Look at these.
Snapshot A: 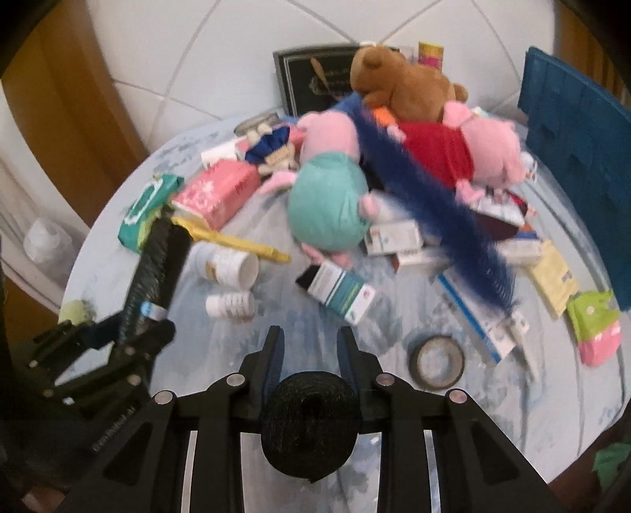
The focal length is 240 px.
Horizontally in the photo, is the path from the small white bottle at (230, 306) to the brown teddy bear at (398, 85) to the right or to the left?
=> Right
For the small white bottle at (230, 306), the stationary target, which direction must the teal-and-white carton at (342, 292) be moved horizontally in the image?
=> Left
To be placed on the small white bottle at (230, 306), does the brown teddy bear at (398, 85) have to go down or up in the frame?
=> Down
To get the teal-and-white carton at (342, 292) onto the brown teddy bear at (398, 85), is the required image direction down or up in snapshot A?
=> Up
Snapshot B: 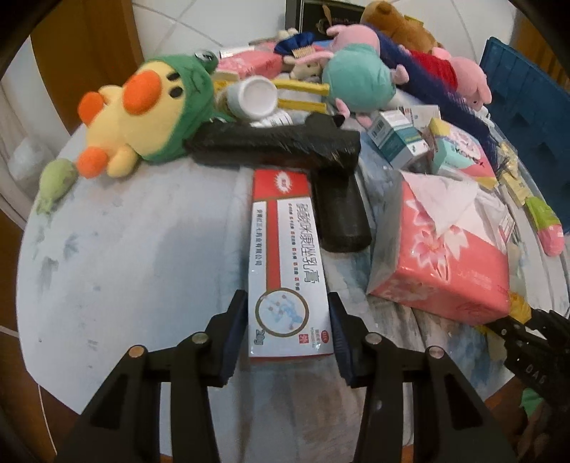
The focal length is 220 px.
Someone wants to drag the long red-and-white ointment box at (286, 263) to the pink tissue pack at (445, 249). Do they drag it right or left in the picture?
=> Right
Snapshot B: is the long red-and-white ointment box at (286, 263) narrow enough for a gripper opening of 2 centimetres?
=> No
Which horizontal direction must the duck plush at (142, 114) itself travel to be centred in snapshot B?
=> Right
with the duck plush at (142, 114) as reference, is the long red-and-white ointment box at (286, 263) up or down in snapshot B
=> Down
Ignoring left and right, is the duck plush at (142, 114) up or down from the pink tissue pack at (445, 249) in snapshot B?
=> Up
